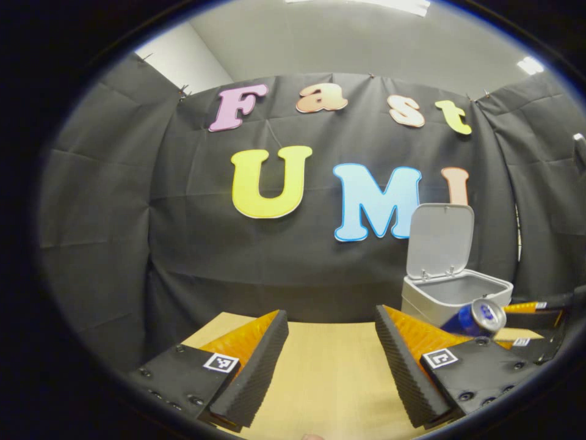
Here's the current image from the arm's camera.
Question: Need depth of pixel [180, 185] from the camera. Report lengths in inches.
Answer: About 31.5 in.

Question: Need depth of the bin at pixel [455, 293] from the camera. Report lengths in inches.
Answer: About 14.1 in.

Question: Need depth of pixel [179, 261] from the camera. Report lengths in inches.
Answer: About 30.5 in.

Question: Need depth of pixel [383, 253] from the camera. Report lengths in inches.
Answer: About 25.6 in.

Question: Need depth of pixel [486, 262] from the camera. Report lengths in inches.
Answer: About 20.7 in.

Question: Need depth of pixel [426, 339] from the camera. Report lengths in inches.
Answer: About 2.7 in.

Question: What's the depth of pixel [199, 186] in this frame? Report lengths in inches.
Answer: About 30.9 in.

Question: From the camera, how far is pixel [218, 320]? Report lengths in inches.
Answer: About 26.7 in.

